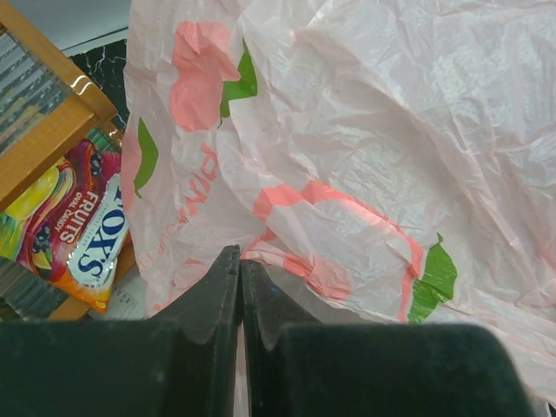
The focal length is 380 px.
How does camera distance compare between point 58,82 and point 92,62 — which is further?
point 92,62

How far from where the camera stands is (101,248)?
0.284 meters

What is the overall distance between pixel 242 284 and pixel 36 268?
0.258 metres

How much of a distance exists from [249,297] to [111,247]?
8.91 inches

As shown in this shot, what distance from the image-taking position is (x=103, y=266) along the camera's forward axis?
28.4cm

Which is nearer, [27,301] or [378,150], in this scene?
[378,150]

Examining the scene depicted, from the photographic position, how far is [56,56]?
0.610ft

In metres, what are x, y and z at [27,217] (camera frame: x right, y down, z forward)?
(-0.201, 0.007, 0.282)

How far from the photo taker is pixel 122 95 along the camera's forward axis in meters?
0.511

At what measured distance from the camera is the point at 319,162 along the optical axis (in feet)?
0.463

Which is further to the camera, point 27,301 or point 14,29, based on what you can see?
point 27,301

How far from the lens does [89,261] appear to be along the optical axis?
282 mm

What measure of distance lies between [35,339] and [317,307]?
94 millimetres

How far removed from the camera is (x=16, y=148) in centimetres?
19.0

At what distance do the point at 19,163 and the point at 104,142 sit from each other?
0.400ft

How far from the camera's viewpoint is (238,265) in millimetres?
126

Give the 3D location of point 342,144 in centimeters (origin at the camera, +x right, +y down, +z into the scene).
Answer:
(2.4, -2.4, 14.3)

